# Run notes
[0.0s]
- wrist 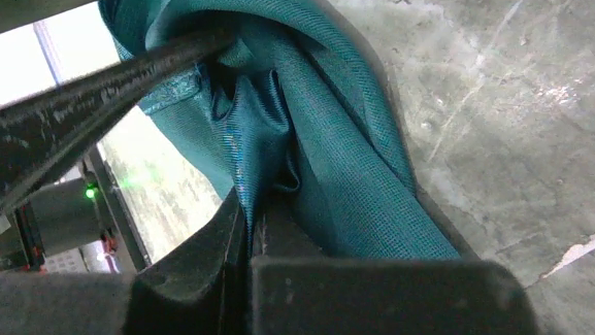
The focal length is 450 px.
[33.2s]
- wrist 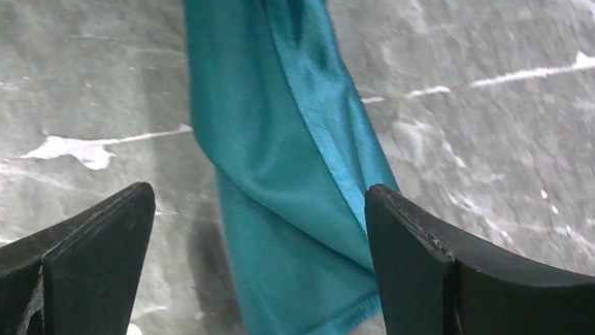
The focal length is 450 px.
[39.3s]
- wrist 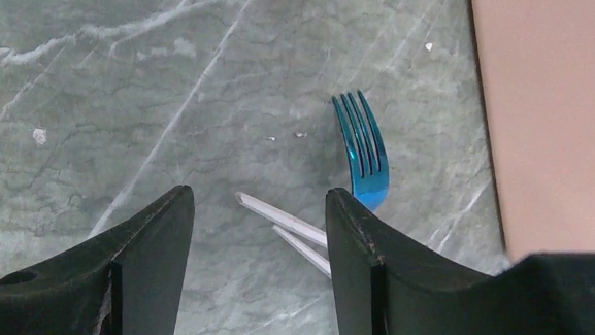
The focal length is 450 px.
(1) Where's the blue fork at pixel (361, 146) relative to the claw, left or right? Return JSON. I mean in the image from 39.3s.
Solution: {"result": "right"}
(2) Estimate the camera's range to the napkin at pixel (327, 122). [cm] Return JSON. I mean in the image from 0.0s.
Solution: {"result_cm": 10.9}
